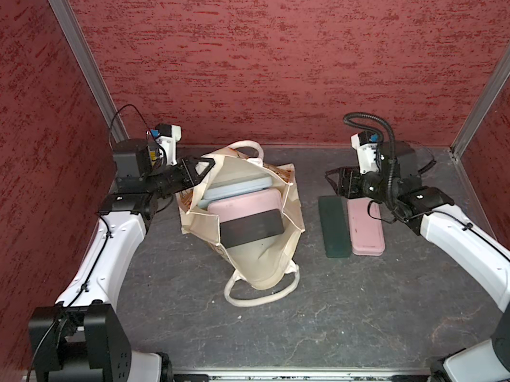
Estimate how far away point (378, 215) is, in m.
1.026
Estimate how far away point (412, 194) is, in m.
0.623
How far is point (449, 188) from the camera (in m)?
1.132
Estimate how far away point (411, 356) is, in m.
0.810
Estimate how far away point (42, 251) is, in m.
0.833
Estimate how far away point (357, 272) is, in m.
0.944
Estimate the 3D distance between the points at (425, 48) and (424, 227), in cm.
61.5
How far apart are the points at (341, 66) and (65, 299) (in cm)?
87.7
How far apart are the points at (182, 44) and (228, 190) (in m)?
0.422
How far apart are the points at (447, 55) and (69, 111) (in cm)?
106.2
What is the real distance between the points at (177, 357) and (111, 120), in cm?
76.3
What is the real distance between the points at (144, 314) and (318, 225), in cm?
52.4
